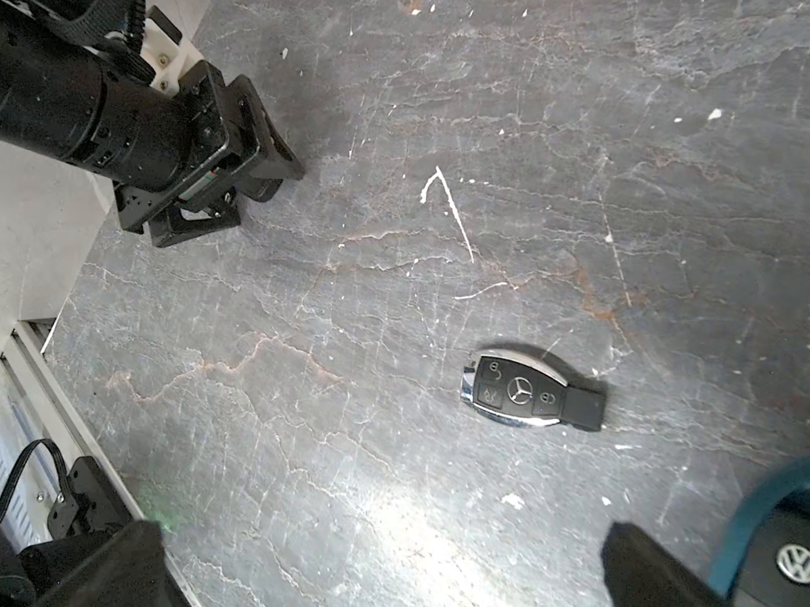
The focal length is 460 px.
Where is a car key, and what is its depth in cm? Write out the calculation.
Position in the image: (515, 390)
Opposite edges: (464, 371), (602, 420)
Apparent span = √((602 - 464)² + (420 - 371)²) = 146 px
Physical span ≈ 7.2 cm
Depth = focal length · physical span / apparent span = 460 · 7.2 / 146 = 22.7 cm
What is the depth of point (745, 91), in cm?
23.3
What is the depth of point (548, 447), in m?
0.241
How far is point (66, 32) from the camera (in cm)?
21.5
